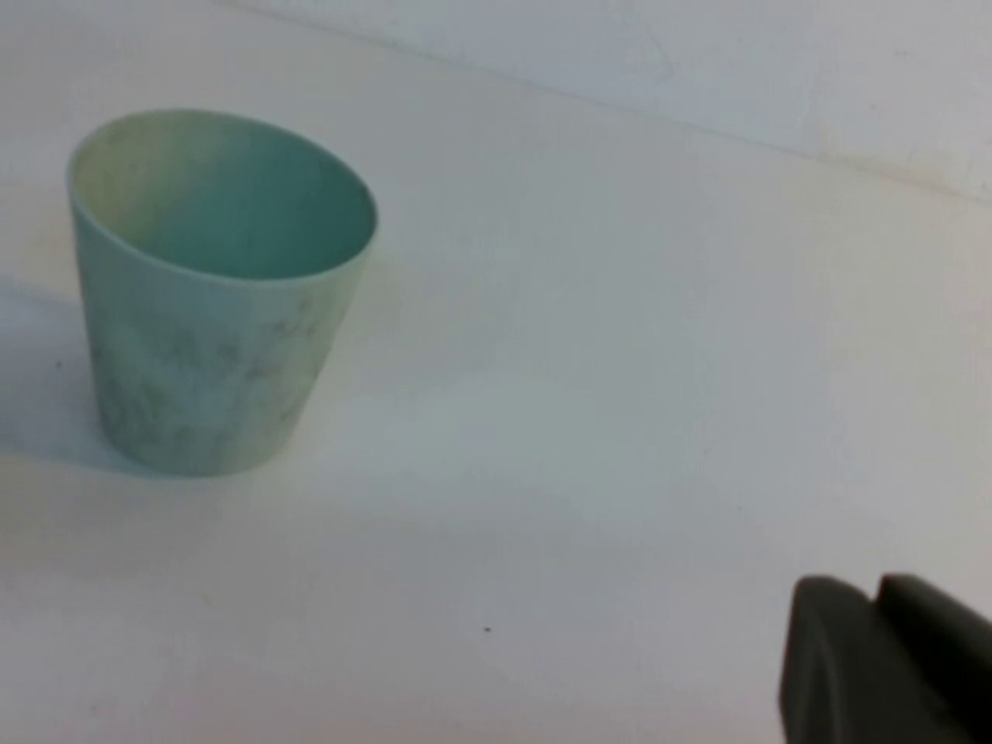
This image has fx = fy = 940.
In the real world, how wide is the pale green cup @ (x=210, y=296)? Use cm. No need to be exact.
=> Approximately 7 cm.
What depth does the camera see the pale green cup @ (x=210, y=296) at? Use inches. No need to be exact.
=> That's 9 in.
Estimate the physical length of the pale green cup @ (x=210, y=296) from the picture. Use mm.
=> I'd say 106 mm.
